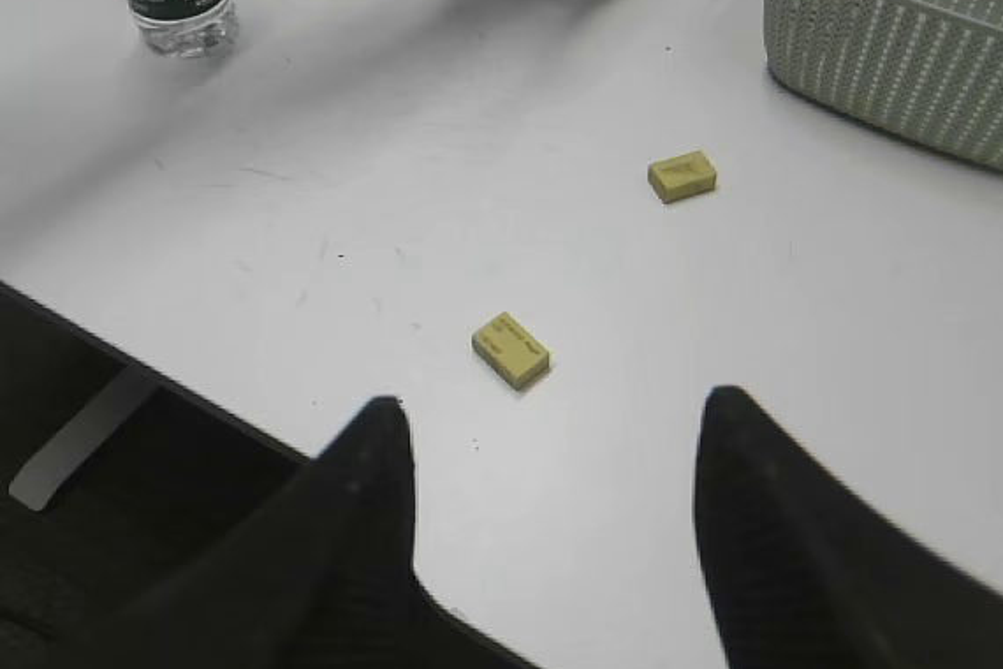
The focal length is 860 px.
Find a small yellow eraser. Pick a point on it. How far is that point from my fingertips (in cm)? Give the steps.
Where the fingertips would meet: at (558, 460), depth ≈ 12.1 cm
Small yellow eraser: at (514, 354), depth ≈ 38.3 cm
Ahead = object depth − fingertip depth = 38.3 − 12.1 = 26.2 cm
Right of the fingertips ≈ -2.2 cm
Down from the fingertips ≈ 0.8 cm
Straight-line distance = √(ahead² + right² + down²) = √(26.2² + (-2.2)² + 0.8²) = 26.3 cm
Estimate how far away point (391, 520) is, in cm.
10.6
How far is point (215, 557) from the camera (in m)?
0.08
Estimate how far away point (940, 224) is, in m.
0.45
